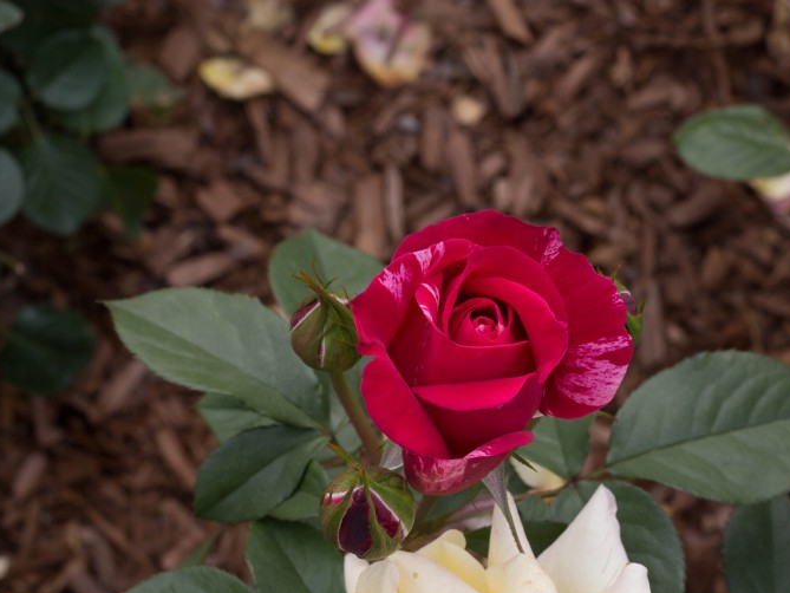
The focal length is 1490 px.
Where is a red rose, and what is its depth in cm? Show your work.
Location: (483, 343)
Edges: (382, 430), (587, 260)
Apparent span = sqrt((587 - 382)^2 + (430 - 260)^2) = 266 px
Physical span ≈ 6.9 cm
Distance = focal length * physical span / apparent span = 1490 * 6.9 / 266 = 38.7 cm
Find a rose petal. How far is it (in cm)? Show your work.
Location: (587, 339)
Edges: (586, 414), (587, 259)
Apparent span = sqrt((587 - 586)^2 + (414 - 259)^2) = 155 px
Physical span ≈ 4.1 cm
Distance = focal length * physical span / apparent span = 1490 * 4.1 / 155 = 39.4 cm
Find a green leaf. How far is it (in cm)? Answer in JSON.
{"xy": [724, 429], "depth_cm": 51.5}
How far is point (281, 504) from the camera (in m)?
0.493
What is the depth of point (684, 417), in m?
0.518
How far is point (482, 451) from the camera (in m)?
0.376
